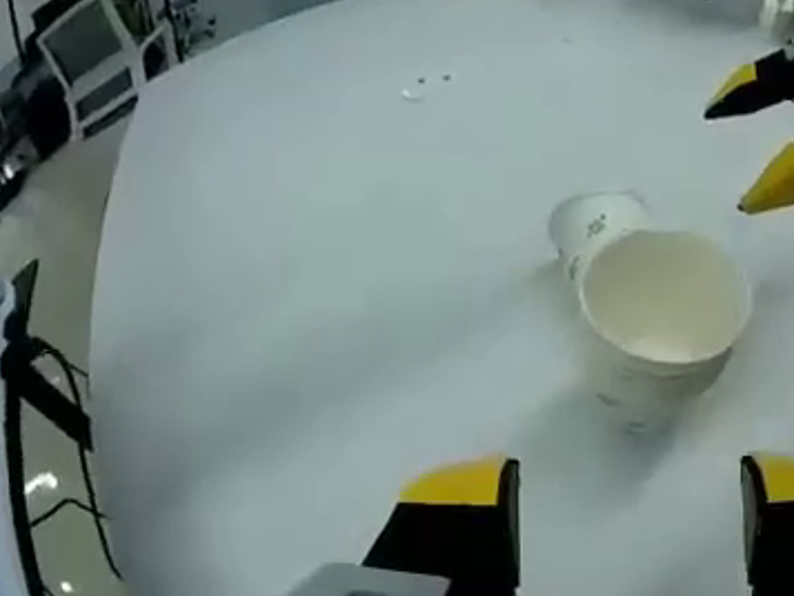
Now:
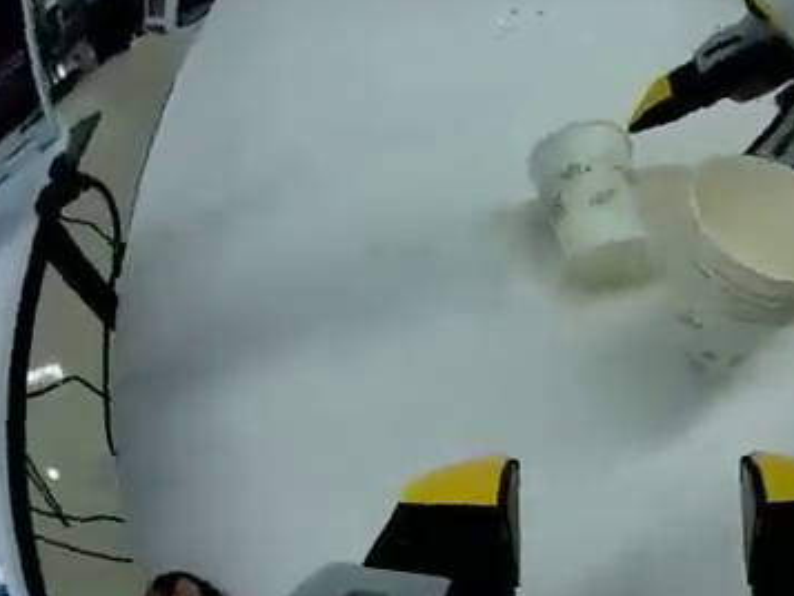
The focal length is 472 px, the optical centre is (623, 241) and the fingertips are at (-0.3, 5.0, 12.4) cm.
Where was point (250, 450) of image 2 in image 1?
[252, 548]
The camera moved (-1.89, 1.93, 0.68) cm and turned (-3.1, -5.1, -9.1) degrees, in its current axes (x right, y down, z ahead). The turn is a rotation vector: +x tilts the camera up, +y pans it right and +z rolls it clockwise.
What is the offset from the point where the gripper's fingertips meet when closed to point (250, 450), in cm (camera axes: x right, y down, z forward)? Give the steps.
Same point in image 1: (252, 548)
Lens distortion: too large to triangulate
Depth ≈ 18.4 cm
Right of the camera ≈ -21.2 cm
Down from the camera ≈ 11.9 cm
From the fingertips = (right, down, depth) − fingertips = (-21.2, 11.9, 18.4) − (-0.3, 5.0, 12.4) = (-20.9, 6.9, 6.0) cm
Between the fingers? no
